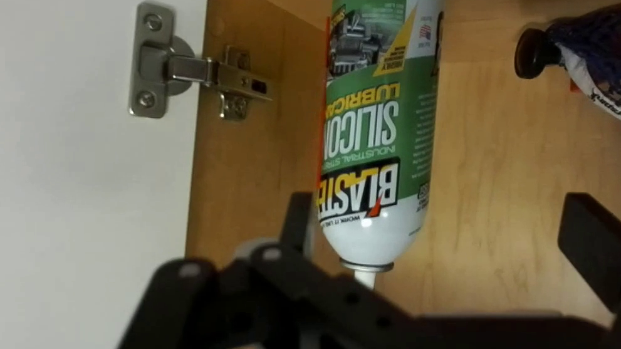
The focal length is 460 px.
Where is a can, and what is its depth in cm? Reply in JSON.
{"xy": [386, 20], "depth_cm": 24.5}
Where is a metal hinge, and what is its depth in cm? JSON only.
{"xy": [168, 67], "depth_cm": 28.0}
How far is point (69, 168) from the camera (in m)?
0.245
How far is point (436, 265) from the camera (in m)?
0.510
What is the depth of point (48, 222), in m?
0.238
